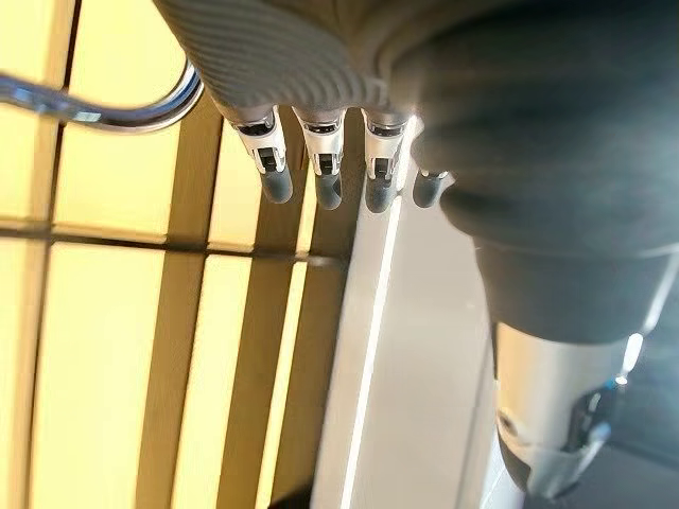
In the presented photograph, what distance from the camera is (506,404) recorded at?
82 mm

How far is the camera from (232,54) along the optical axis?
3.02 inches

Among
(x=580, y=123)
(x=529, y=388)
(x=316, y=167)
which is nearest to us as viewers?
(x=580, y=123)

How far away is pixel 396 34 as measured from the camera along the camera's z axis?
0.058m

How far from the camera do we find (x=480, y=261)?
75 millimetres

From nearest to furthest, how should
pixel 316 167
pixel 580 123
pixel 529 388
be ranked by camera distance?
pixel 580 123 → pixel 529 388 → pixel 316 167

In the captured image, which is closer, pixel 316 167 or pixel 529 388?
pixel 529 388

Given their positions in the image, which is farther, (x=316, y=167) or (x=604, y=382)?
(x=316, y=167)

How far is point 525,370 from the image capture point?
0.235ft

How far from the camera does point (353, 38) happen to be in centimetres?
6.3

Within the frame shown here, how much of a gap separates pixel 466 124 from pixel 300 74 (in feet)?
0.144

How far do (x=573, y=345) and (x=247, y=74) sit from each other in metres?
0.094

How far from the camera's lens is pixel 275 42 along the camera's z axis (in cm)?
7.2

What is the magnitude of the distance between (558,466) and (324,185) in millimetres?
158

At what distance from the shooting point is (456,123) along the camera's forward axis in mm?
61

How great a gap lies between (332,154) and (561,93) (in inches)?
5.06

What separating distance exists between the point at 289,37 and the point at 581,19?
0.053m

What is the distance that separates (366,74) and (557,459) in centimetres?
9.7

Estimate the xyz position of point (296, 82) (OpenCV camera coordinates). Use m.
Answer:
(-0.012, -0.048, 0.083)

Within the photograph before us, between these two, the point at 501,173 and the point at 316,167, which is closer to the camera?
the point at 501,173

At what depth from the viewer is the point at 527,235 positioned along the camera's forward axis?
2.36 inches

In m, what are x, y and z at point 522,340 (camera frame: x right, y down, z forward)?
(0.037, 0.014, 0.070)

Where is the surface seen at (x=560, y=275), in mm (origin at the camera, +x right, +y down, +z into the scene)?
(38, 0, 59)
